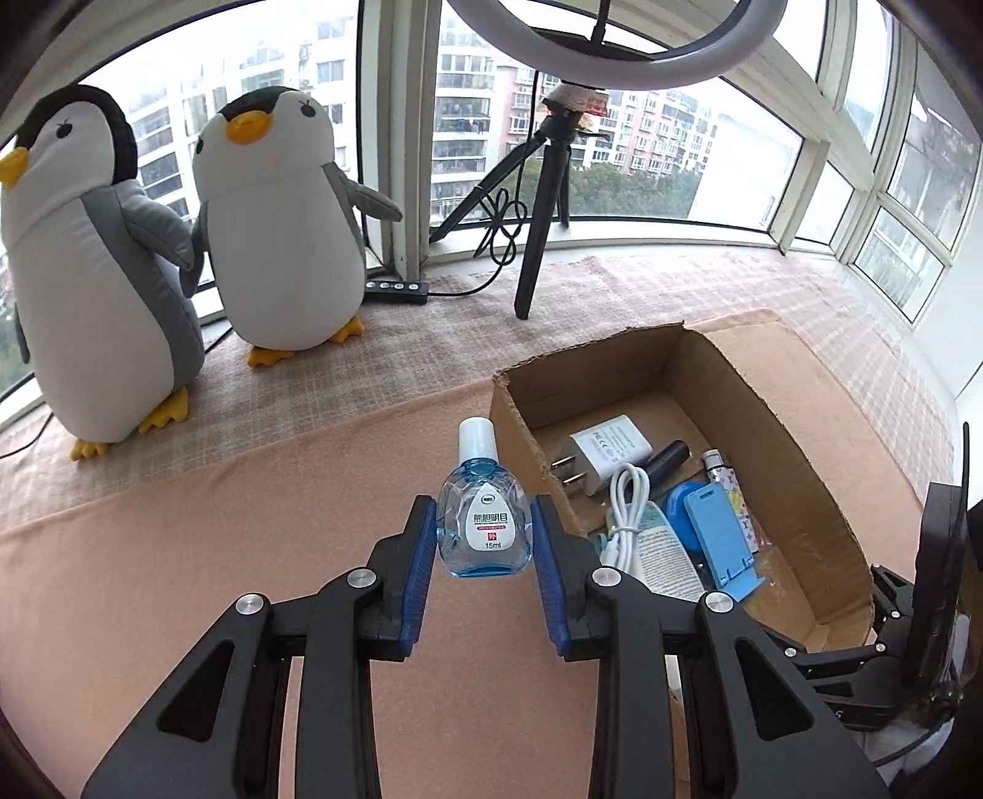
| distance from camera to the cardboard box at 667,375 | 26.2 centimeters |
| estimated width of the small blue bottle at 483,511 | 2.6 centimeters |
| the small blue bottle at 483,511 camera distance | 10.7 centimeters |
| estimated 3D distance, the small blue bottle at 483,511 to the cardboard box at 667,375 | 21.5 centimeters |
